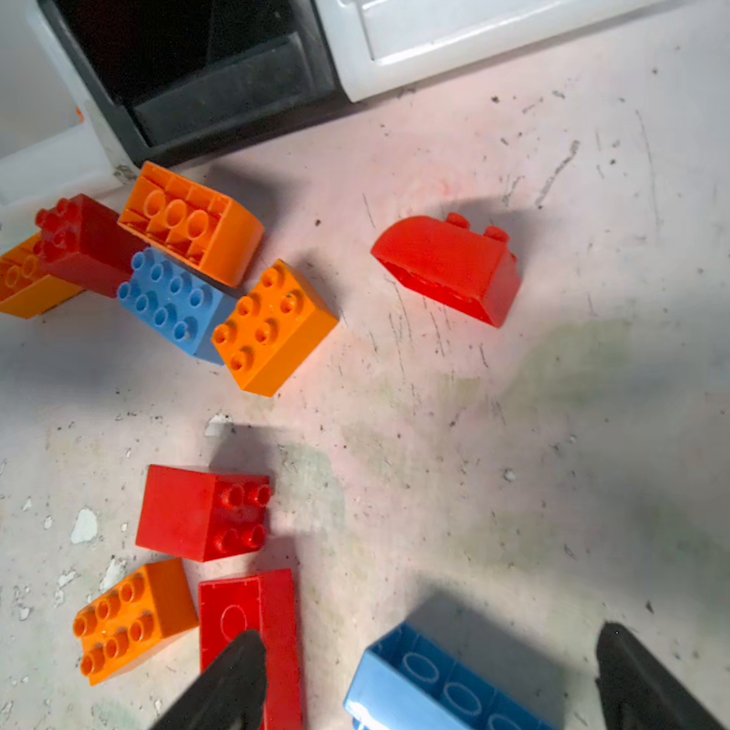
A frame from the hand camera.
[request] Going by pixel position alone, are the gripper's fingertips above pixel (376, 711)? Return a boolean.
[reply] True
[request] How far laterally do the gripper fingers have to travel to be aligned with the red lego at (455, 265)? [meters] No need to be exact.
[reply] Right: 0.01 meters
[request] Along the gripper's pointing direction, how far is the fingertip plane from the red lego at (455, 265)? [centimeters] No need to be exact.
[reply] 9 centimeters
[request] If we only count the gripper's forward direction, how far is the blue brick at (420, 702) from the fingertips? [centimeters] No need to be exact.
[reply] 2 centimeters
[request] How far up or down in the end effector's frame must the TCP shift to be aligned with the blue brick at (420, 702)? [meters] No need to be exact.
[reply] Down: 0.05 meters
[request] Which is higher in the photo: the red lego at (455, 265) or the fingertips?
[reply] The red lego at (455, 265)
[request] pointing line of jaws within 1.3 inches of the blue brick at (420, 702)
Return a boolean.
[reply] False
